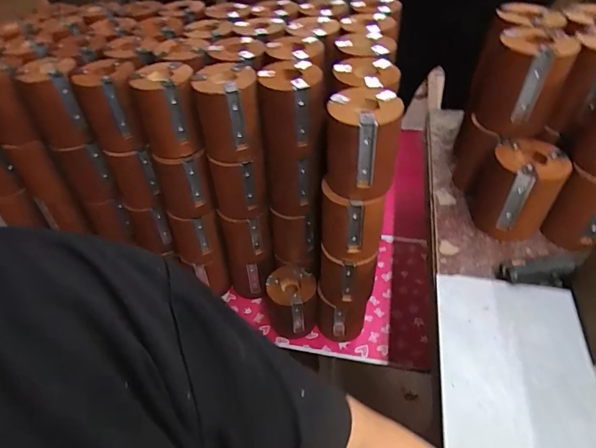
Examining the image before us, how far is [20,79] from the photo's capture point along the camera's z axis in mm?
535

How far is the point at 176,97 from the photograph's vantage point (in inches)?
19.84

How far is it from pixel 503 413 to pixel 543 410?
0.109 ft

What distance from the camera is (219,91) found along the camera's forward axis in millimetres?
488

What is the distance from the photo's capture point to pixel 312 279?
0.657m

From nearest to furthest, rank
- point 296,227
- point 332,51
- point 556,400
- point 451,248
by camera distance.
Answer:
point 556,400 < point 451,248 < point 332,51 < point 296,227

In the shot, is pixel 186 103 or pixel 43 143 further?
pixel 43 143

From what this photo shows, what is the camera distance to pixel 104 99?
0.529 meters

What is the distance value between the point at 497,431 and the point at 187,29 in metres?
0.641

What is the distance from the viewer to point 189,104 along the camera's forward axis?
50.6 cm

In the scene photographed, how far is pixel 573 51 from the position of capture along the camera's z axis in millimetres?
466

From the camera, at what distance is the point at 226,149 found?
0.537m

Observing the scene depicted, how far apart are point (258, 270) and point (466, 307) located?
35.3 centimetres

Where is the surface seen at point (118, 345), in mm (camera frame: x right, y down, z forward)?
(-65, 44, 148)

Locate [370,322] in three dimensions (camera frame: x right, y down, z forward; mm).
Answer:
(123, 169, 719)

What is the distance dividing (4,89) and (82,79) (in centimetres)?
11.6

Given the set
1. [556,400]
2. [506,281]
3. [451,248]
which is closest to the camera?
[556,400]

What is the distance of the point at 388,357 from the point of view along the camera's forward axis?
673 mm

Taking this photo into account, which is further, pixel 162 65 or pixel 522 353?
pixel 162 65

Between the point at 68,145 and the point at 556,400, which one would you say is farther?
the point at 68,145

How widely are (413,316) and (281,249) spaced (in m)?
0.257

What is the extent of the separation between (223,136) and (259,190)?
0.105 m

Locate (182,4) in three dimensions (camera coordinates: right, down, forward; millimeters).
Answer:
(-196, -371, 694)
